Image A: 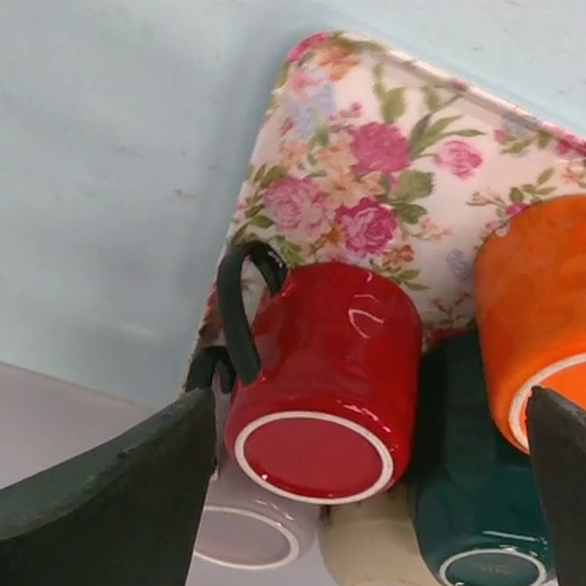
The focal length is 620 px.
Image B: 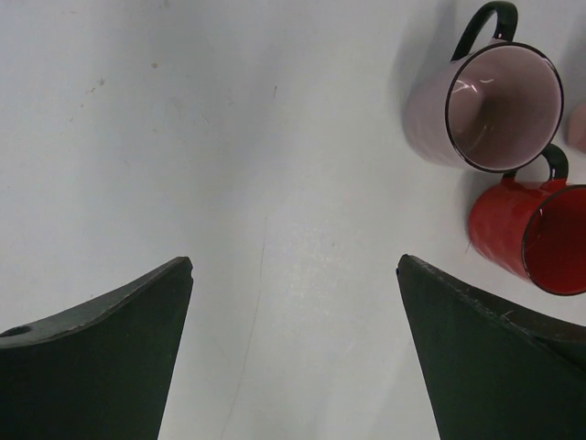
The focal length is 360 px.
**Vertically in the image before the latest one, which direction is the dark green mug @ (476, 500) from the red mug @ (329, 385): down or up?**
down

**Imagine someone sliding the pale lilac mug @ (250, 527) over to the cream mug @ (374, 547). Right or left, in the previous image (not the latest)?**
right

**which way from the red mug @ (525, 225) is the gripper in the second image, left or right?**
left

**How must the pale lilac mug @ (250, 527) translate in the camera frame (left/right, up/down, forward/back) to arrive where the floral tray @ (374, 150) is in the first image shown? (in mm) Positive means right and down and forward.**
(65, -179, -56)

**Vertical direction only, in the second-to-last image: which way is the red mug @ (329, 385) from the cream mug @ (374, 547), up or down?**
up

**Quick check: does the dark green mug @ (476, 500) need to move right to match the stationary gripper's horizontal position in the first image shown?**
no

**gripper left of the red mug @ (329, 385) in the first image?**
no

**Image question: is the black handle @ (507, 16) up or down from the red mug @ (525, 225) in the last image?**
up

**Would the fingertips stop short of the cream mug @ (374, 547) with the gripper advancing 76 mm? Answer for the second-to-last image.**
no

